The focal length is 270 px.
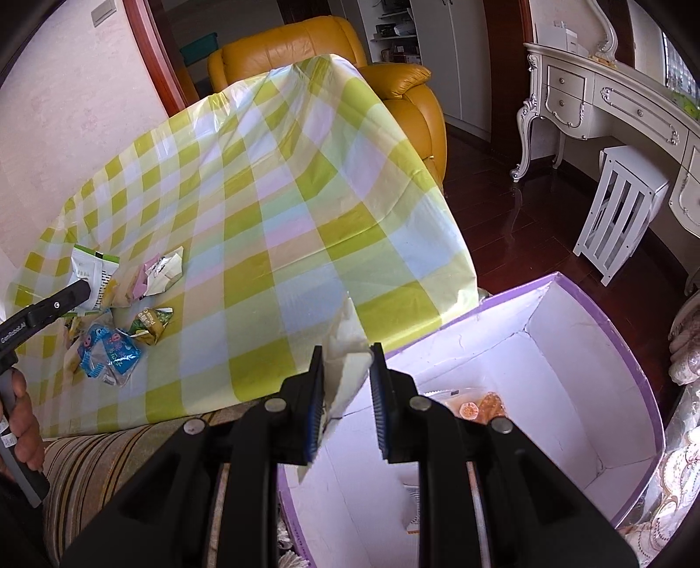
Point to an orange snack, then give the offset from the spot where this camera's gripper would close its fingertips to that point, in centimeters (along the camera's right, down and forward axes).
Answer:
(477, 404), offset (12.1, 7.5, 9.0)

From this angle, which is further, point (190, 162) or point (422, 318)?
point (190, 162)

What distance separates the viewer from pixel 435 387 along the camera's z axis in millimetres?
278

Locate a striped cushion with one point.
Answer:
(110,463)

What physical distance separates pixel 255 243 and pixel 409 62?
2461 mm

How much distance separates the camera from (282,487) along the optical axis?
15.1 centimetres

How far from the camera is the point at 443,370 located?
283 millimetres

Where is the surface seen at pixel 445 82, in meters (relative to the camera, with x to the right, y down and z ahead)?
(0.720, -1.537, 1.491)

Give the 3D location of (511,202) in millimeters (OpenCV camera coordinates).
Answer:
(793, -419, 1096)

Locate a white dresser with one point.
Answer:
(613, 109)

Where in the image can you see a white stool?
(621,210)

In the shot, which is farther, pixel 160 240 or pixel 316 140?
pixel 160 240

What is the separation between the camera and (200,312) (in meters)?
0.242

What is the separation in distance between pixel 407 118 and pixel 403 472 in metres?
1.018

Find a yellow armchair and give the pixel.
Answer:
[350, 57]

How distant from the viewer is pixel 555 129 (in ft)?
3.317

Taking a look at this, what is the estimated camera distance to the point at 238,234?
0.305 metres

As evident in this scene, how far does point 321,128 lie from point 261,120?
22.1cm

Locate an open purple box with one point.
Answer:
(582,363)

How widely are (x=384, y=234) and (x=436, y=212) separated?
55 millimetres

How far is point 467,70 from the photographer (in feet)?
3.997

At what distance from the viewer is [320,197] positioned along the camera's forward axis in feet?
0.985

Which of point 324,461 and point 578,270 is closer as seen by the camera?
point 324,461
